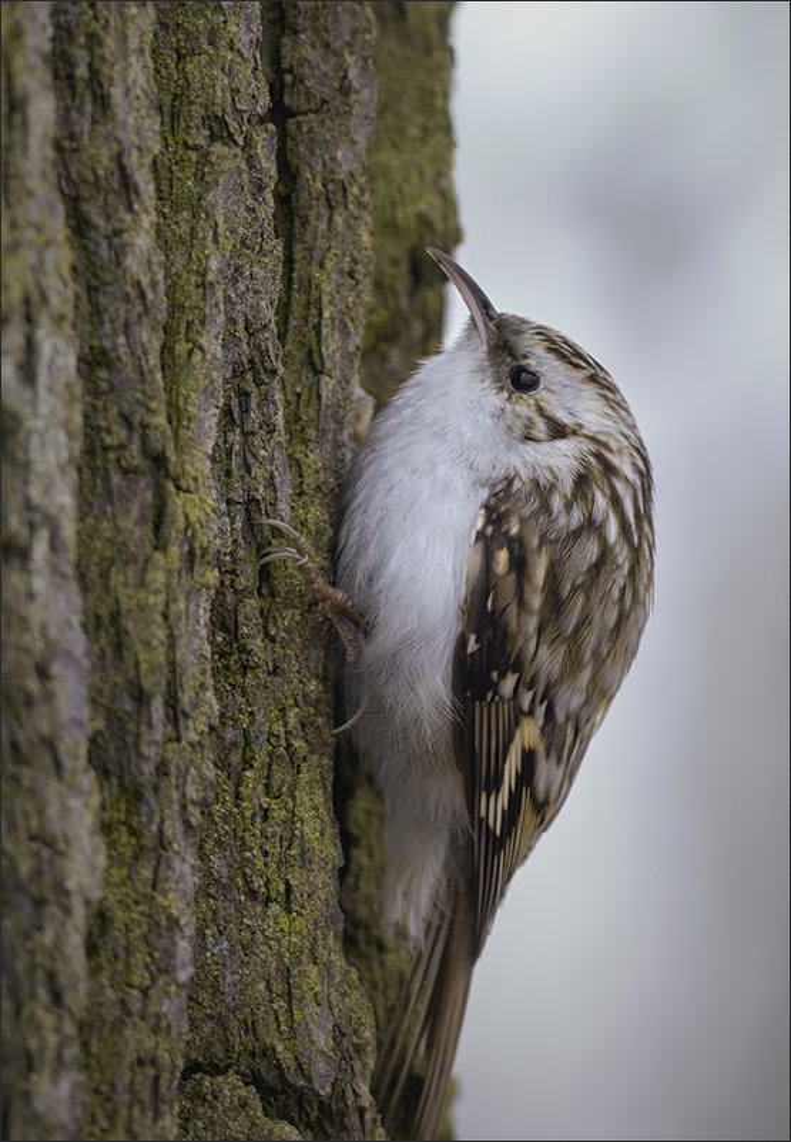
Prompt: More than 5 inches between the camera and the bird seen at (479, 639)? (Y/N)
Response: Y

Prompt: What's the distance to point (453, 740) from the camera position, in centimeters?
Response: Approximately 24.1 centimeters

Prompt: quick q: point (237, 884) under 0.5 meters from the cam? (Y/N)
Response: Y

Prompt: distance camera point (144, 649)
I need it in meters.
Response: Approximately 0.190 meters

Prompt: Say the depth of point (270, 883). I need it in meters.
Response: Approximately 0.212 meters

